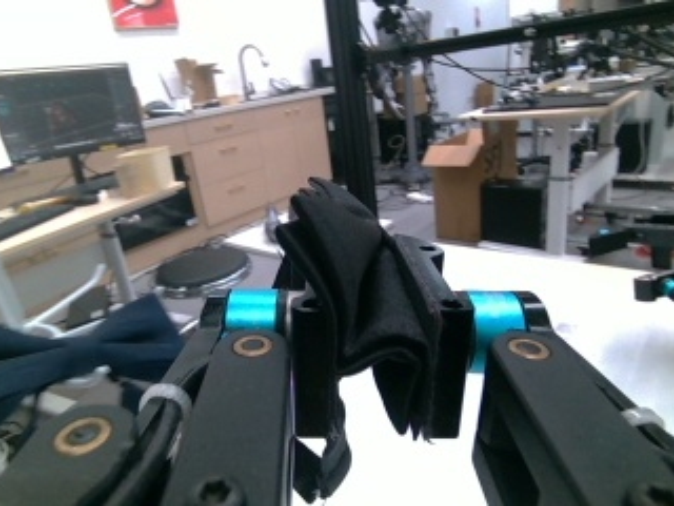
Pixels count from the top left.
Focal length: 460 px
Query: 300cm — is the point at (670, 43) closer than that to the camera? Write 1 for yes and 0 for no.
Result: 1
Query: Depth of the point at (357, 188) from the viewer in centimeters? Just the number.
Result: 161
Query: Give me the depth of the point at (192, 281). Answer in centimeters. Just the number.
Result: 140
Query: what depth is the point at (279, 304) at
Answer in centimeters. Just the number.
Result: 9
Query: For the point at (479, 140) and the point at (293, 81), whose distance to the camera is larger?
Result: point at (293, 81)
